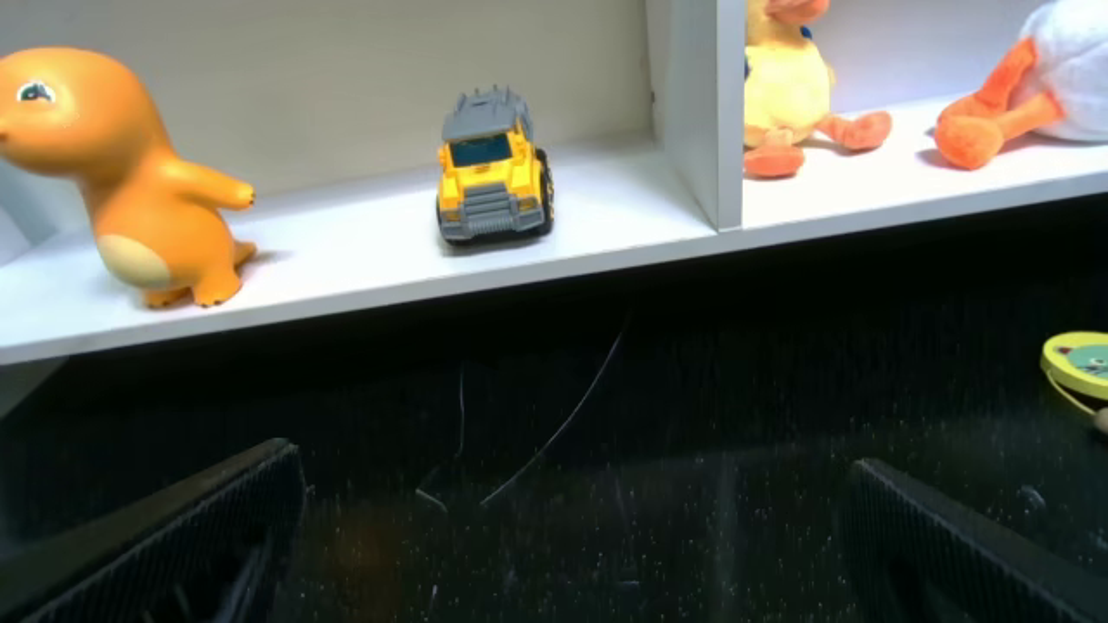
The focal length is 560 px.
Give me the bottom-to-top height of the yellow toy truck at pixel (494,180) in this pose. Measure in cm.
about 6.7 cm
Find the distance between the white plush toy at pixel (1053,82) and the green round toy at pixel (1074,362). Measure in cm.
about 14.2 cm
